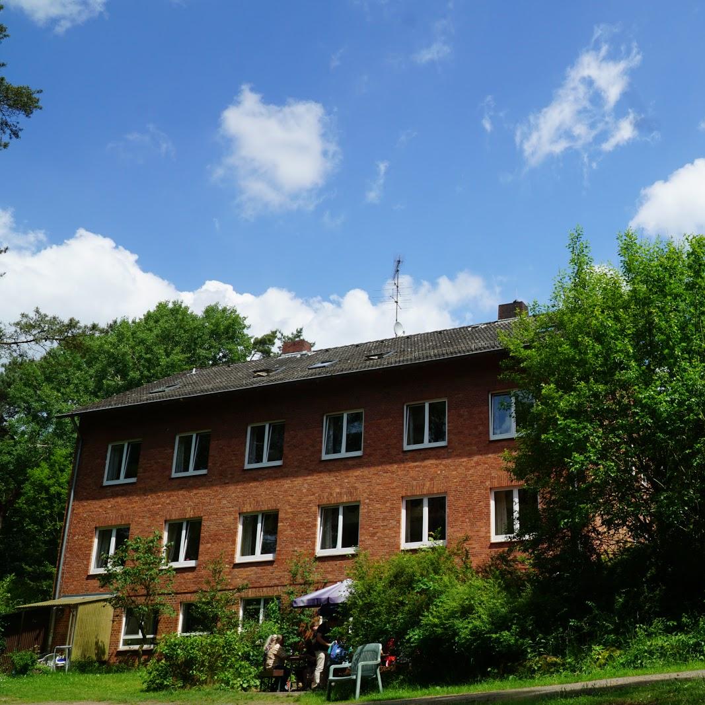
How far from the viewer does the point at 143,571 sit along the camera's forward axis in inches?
1051

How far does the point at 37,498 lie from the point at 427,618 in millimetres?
34273

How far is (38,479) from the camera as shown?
4719 cm

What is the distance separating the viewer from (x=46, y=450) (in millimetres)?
46938

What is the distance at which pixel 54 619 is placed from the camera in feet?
96.3

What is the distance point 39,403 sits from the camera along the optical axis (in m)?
46.6

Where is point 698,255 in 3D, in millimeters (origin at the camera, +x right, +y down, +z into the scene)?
(7124, -1999, 19359)

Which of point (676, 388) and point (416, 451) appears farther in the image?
point (416, 451)

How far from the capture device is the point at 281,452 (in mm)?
28766

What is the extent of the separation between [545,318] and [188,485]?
523 inches

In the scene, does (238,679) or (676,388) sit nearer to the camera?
(676,388)

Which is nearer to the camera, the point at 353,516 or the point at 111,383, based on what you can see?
the point at 353,516

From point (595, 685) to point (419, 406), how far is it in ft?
47.3

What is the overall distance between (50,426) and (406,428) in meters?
26.2

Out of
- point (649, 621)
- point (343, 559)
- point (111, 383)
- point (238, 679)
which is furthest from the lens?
point (111, 383)

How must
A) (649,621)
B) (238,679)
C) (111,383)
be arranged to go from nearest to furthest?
(649,621) < (238,679) < (111,383)

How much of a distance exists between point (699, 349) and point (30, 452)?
36.8 m

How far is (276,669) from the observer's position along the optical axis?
20.3 meters

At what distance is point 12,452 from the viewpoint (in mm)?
46344

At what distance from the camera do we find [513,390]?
2438cm

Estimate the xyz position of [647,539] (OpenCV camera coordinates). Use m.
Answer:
(5.83, 3.70, 18.62)

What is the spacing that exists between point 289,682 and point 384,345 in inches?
565

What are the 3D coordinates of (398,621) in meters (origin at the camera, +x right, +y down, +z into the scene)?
(0.96, 5.67, 19.83)
